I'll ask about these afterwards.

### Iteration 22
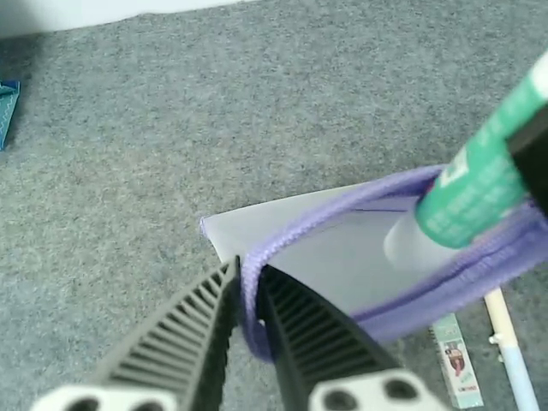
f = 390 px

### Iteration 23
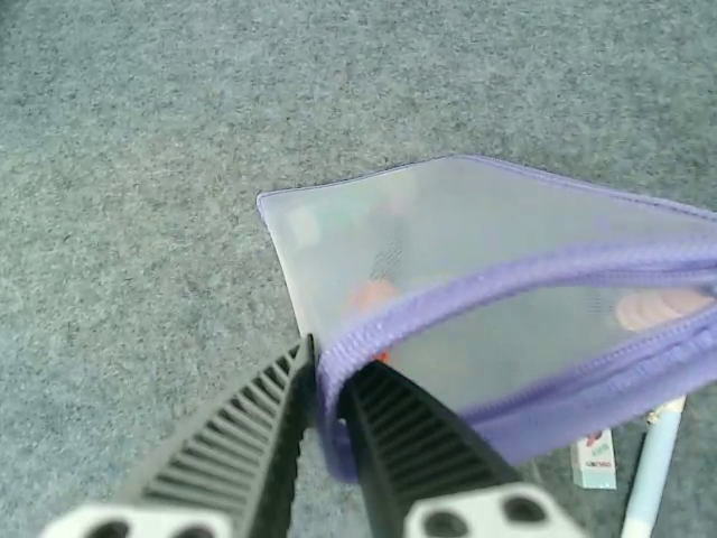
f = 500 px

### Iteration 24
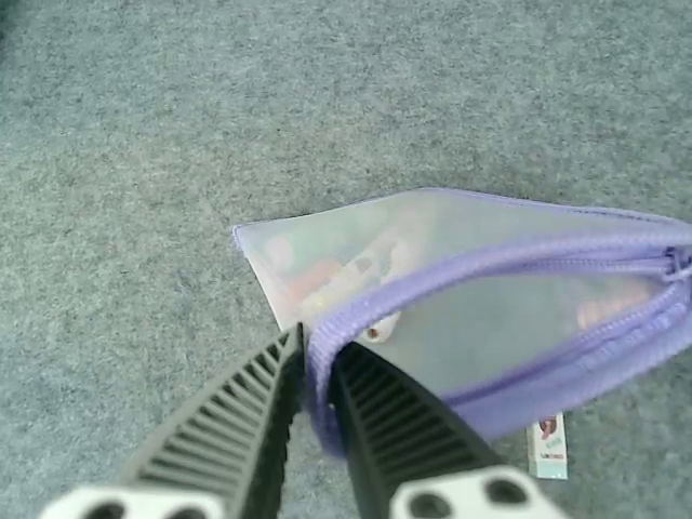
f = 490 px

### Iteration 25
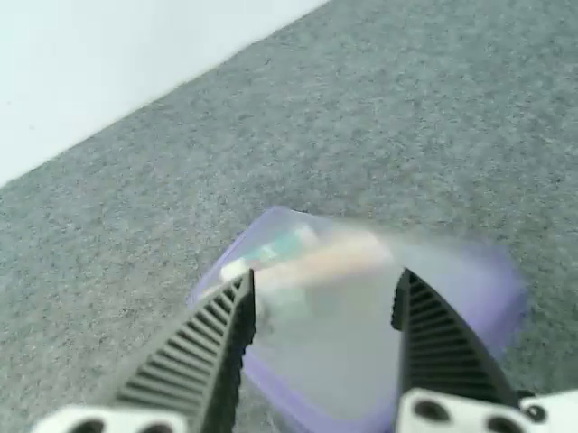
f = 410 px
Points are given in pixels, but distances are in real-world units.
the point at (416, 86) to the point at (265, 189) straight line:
8.2 inches
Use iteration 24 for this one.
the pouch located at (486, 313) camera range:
11.0 inches
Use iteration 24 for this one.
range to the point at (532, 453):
10.7 inches
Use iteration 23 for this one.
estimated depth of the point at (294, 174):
12.3 inches
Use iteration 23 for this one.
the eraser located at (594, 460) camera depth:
9.7 inches
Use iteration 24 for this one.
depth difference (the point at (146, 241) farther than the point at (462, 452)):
9.1 inches
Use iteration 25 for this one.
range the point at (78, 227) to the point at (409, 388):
15.1 inches
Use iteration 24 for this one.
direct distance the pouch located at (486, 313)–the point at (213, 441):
8.6 inches
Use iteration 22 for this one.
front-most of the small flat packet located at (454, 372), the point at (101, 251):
the small flat packet located at (454, 372)
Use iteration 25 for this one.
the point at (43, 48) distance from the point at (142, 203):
6.6 inches
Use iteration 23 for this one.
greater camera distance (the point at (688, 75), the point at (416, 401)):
the point at (688, 75)
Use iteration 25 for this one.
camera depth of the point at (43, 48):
14.9 inches
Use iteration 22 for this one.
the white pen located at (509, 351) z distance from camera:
10.4 inches
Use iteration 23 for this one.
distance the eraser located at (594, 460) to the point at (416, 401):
7.4 inches
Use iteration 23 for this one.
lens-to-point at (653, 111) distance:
12.3 inches
